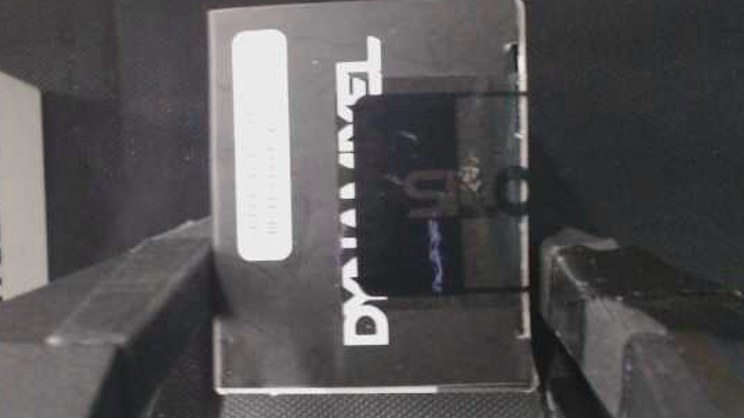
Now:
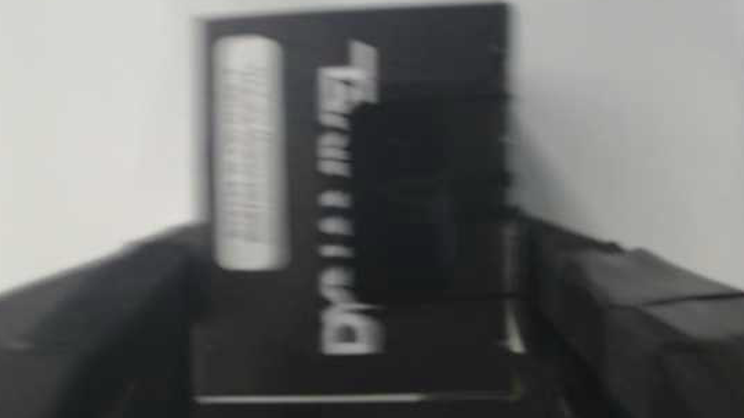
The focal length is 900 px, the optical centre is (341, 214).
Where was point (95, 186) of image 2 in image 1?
out of view
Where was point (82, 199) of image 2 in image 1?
out of view
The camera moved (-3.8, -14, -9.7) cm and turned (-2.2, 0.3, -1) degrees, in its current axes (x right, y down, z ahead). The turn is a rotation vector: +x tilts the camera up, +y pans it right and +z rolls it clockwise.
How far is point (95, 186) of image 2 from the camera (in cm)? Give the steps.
Match in image 1: out of view, so can't triangulate
Depth ≈ 19.3 cm
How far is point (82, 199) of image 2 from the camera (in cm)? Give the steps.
Match in image 1: out of view, so can't triangulate
Depth ≈ 19.3 cm
